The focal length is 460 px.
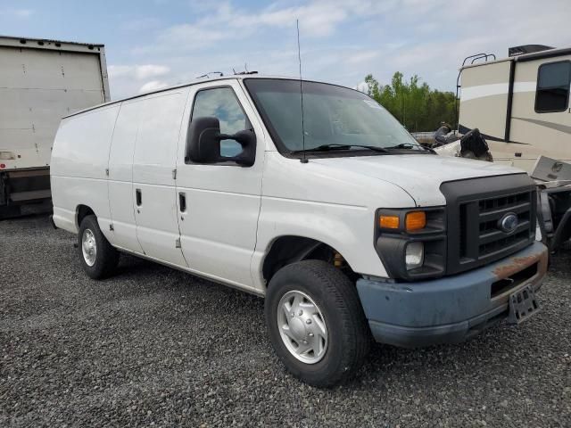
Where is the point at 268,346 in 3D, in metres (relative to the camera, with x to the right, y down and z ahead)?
(-0.13, 1.07, 3.70)

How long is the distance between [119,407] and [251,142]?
197 centimetres

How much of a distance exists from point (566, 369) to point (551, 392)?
384 mm

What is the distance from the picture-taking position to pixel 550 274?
536 centimetres

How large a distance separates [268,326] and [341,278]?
0.74 meters

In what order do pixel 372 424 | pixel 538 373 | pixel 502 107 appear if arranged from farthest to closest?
pixel 502 107 > pixel 538 373 > pixel 372 424

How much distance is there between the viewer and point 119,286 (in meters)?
5.38

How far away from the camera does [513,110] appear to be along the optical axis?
8.43m

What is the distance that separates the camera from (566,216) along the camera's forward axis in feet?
16.1

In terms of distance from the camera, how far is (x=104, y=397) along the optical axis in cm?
305

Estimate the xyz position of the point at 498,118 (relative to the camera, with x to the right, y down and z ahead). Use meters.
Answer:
(4.03, -1.81, 8.70)

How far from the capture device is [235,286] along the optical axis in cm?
376

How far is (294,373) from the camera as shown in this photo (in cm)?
315

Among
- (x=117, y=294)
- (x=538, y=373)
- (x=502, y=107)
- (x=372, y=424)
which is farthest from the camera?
(x=502, y=107)

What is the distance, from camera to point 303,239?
328cm

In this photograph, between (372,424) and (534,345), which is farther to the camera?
(534,345)

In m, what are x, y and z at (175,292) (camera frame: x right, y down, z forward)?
(-1.22, 0.86, 5.08)

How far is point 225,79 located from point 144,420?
8.52 feet

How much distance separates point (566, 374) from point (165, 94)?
4016mm

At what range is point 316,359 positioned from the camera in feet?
10.00

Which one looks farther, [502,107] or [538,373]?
[502,107]

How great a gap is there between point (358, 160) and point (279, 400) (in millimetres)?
1677
